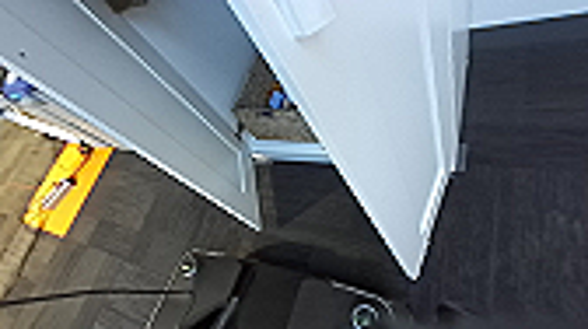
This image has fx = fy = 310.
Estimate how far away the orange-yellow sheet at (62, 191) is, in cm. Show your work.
Real size ≈ 51.3 cm
Endpoints: (42, 228), (83, 155)
Apparent size = sqrt((83 - 42)^2 + (228 - 155)^2) = 84 px
Depth = focal length * real size / apparent size = 310 * 51.3 / 84 = 189.3 cm
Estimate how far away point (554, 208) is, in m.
0.836
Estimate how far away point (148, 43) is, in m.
0.928
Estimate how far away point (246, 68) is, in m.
1.256
